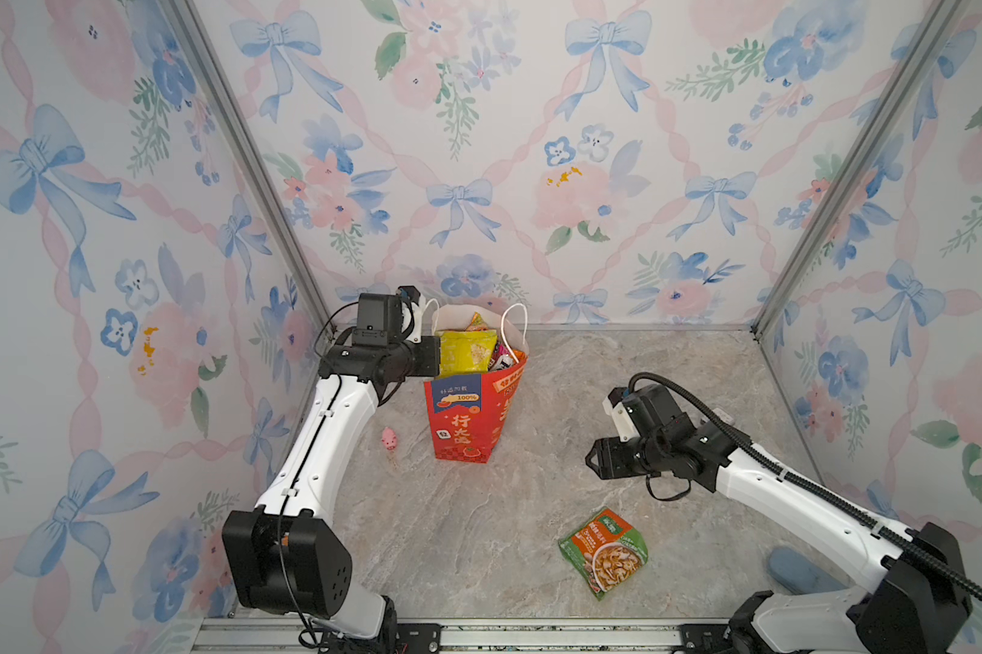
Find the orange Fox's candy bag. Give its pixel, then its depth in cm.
(500, 358), 87.5 cm
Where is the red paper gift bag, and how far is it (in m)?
(470, 413), 0.858 m
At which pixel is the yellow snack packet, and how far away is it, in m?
(462, 352), 0.865 m
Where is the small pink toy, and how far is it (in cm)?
(389, 438), 98.7 cm
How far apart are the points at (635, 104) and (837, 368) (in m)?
0.69
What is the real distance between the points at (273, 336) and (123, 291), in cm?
41.8
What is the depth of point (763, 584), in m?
0.82
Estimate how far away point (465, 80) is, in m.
0.82
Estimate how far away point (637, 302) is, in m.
1.21
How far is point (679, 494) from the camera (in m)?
0.67
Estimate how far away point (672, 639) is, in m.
0.77
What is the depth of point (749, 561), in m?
0.85
